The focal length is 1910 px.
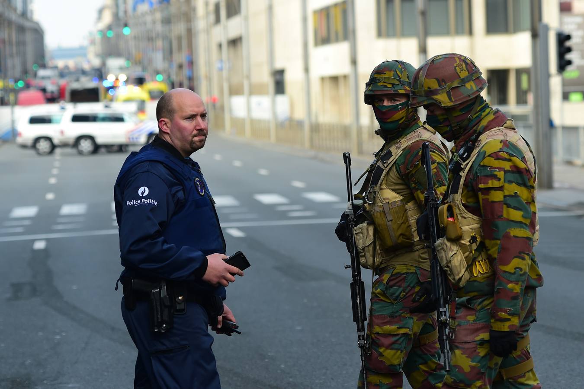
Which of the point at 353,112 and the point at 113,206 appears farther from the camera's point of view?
the point at 353,112

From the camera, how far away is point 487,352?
8.14 metres

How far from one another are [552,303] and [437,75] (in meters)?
10.5

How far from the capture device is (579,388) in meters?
12.8

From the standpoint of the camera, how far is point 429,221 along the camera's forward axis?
833 cm

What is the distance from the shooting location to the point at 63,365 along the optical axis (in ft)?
48.4

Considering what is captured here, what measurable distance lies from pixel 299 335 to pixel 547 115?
24.4m

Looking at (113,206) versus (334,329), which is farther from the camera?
(113,206)

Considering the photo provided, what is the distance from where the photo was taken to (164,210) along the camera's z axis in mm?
8187

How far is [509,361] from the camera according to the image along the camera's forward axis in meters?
8.49

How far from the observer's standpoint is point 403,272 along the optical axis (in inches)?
373

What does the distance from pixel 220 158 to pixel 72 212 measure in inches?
1286

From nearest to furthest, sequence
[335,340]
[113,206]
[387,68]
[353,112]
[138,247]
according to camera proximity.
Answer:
[138,247], [387,68], [335,340], [113,206], [353,112]

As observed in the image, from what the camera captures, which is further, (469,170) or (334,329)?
(334,329)

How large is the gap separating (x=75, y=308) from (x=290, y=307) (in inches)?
85.3

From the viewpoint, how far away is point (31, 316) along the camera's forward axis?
60.9 ft

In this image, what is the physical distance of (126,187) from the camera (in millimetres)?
8453

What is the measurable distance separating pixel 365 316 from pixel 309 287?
11.0 meters

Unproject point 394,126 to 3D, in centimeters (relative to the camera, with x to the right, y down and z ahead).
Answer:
(52, -35, 973)

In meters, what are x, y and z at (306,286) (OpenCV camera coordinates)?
(0.15, 1.00, 20.75)

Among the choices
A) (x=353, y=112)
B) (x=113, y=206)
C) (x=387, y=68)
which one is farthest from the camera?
(x=353, y=112)

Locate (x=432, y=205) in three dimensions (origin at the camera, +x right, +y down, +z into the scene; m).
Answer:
(0.61, 0.05, 8.29)

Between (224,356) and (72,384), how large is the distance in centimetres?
176
